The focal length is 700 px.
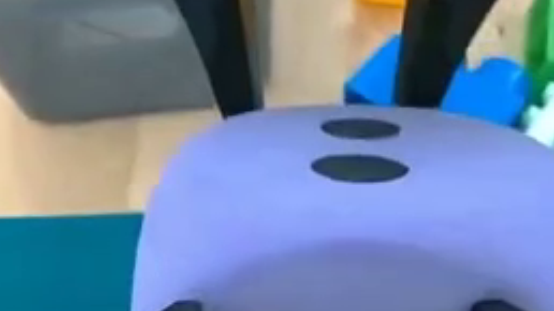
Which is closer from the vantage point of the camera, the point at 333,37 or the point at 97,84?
the point at 97,84

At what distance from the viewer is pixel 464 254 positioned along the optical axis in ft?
0.318

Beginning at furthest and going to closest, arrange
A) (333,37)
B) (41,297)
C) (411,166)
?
(333,37) → (41,297) → (411,166)

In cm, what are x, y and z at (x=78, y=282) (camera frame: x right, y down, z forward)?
(-7.0, 4.5, 24.3)

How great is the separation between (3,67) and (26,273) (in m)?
0.098

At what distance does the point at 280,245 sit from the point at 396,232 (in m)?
0.016

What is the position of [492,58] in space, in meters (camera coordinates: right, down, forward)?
(0.089, -0.040, 0.292)

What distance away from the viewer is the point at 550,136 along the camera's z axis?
0.266 m

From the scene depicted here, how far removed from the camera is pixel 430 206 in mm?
99

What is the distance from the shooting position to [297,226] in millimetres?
98

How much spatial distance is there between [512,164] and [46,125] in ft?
0.866

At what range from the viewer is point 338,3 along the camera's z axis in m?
0.361

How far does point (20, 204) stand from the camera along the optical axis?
0.301 metres

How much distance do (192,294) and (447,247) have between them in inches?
1.47

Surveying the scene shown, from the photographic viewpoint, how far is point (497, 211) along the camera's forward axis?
99 millimetres

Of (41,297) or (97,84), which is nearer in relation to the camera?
(41,297)

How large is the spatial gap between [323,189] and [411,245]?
15 mm

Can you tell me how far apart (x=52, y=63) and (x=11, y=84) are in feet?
0.086

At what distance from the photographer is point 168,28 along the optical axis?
0.280 m

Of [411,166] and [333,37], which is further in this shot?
[333,37]

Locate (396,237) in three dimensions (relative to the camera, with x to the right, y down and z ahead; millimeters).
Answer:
(17, 11, 97)

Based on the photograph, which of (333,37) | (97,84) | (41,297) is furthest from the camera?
(333,37)

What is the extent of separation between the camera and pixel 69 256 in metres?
0.231
